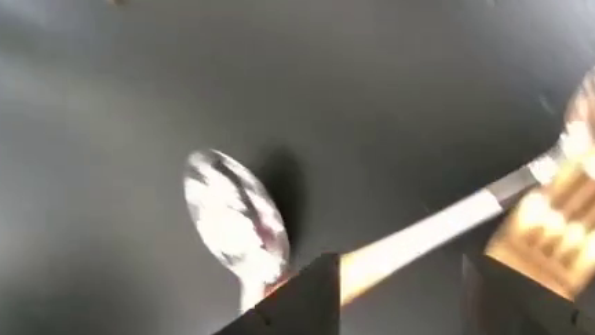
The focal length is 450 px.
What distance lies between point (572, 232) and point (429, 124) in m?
0.05

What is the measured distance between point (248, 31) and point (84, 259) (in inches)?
5.63

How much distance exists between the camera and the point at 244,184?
156 millimetres

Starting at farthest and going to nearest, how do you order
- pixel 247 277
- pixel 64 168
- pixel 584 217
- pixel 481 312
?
pixel 64 168
pixel 247 277
pixel 584 217
pixel 481 312

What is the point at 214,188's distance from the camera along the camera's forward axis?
0.16 meters

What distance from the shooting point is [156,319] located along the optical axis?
212 millimetres

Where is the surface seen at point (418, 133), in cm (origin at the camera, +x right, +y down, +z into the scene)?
(4.0, -1.1, 14.2)

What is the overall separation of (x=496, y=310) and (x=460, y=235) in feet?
0.21

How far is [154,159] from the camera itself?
0.657ft

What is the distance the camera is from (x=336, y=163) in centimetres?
15.8

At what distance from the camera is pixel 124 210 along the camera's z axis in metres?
0.21

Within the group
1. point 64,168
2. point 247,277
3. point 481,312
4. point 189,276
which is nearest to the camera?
point 481,312

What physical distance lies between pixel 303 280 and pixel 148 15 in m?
0.15

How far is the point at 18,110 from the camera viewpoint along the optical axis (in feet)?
0.79

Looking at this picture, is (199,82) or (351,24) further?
(199,82)

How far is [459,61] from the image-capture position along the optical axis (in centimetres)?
13.4

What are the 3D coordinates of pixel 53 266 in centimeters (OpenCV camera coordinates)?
(-12.5, 5.2, 24.4)

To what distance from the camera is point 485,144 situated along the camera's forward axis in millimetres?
132

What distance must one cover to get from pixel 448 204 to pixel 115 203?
0.500 ft

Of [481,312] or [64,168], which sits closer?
[481,312]

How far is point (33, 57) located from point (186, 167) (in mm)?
101

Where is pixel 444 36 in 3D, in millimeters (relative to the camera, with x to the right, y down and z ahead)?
(46, -41, 135)

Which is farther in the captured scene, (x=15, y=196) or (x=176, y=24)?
(x=15, y=196)
